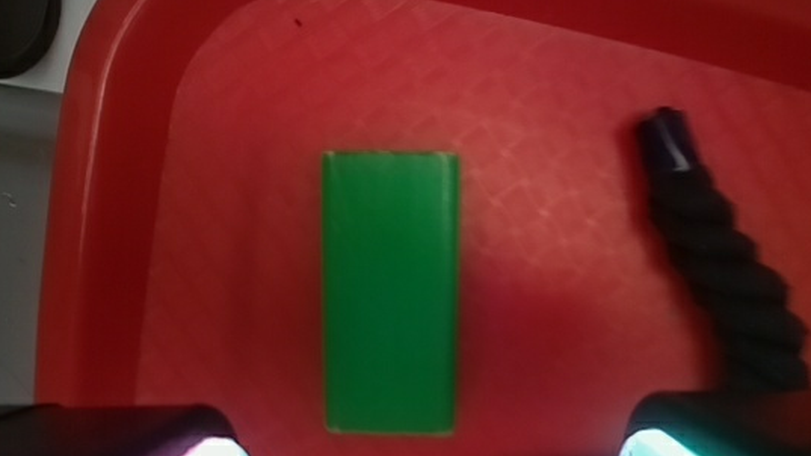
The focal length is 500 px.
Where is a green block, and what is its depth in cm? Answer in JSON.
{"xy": [390, 206], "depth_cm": 12.9}
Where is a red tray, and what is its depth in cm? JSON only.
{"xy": [280, 29], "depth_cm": 14.1}
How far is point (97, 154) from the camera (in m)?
0.127
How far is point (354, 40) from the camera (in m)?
0.142
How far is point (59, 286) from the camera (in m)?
0.126
